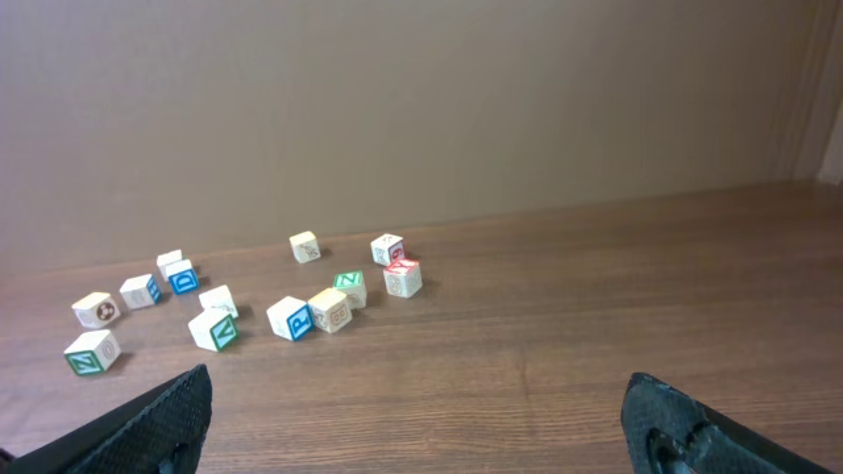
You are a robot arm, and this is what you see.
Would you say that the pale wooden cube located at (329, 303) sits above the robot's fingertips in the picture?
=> Yes.
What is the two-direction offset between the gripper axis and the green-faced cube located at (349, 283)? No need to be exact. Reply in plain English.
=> Aligning the claw with the green-faced cube located at (349, 283) in gripper coordinates takes 7 cm to the left and 16 cm down.
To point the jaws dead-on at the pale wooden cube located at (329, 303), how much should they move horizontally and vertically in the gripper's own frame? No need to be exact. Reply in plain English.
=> The alignment correction needed for the pale wooden cube located at (329, 303) in the gripper's frame is 9 cm to the left and 17 cm down.
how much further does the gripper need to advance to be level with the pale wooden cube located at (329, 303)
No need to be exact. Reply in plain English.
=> The along-axis distance from the fingertips to the pale wooden cube located at (329, 303) works out to 29 cm.
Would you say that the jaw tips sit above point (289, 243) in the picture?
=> No.
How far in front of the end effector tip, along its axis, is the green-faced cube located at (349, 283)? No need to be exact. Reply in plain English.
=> Along where the gripper points, the separation between its tips and the green-faced cube located at (349, 283) is 32 cm.
